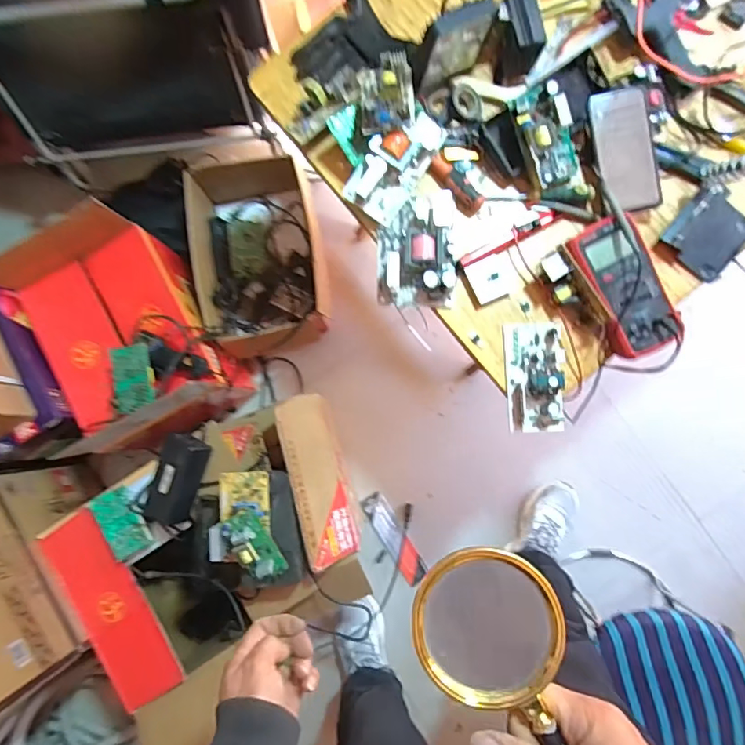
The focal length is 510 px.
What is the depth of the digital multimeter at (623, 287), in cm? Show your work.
Opposite edges: (593, 222), (655, 351)
Actual span: about 19.0 cm
Apparent span = sqrt((655 - 593)^2 + (351 - 222)^2) = 143 px
Distance = focal length * actual span / apparent span = 510 * 19.0 / 143 = 67.8 cm
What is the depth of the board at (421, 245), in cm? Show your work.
Opposite edges: (416, 195), (416, 305)
Actual span: about 15.2 cm
Apparent span = 305 - 195 = 110 px
Distance = focal length * actual span / apparent span = 510 * 15.2 / 110 = 70.5 cm
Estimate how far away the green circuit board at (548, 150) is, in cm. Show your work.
Opposite edges: (542, 82), (573, 205)
Actual span: about 17.3 cm
Apparent span = sqrt((573 - 542)^2 + (205 - 82)^2) = 127 px
Distance = focal length * actual span / apparent span = 510 * 17.3 / 127 = 69.5 cm
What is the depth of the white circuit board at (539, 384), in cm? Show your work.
Opposite edges: (533, 322), (537, 432)
Actual span: about 14.8 cm
Apparent span = sqrt((537 - 533)^2 + (432 - 322)^2) = 110 px
Distance = focal length * actual span / apparent span = 510 * 14.8 / 110 = 68.6 cm
